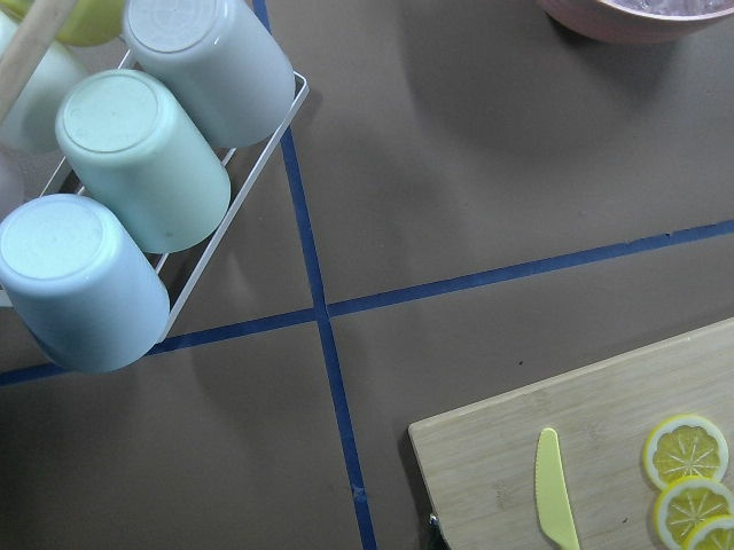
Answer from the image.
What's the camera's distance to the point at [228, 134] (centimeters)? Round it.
31 cm
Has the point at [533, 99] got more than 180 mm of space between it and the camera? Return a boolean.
true
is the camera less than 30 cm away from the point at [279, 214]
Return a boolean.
false
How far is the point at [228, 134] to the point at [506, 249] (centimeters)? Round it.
22 cm
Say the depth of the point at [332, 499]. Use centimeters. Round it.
39 cm
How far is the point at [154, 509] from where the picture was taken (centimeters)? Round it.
39 cm
